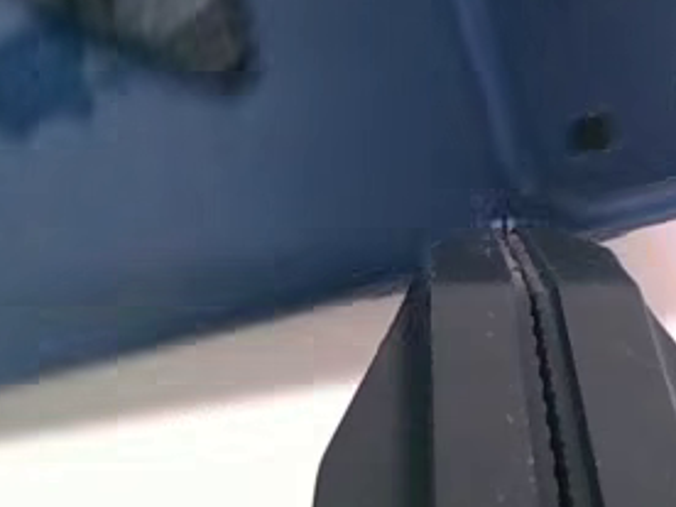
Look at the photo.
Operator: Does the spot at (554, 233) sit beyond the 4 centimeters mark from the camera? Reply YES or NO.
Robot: YES
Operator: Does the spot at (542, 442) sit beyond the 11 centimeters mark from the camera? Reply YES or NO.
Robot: NO
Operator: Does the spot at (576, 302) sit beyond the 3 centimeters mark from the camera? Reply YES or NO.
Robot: YES
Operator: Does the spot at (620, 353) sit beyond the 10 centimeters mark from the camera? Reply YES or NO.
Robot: NO
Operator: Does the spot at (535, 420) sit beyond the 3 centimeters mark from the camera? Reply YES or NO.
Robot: YES
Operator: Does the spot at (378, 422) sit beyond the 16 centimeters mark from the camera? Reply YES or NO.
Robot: NO
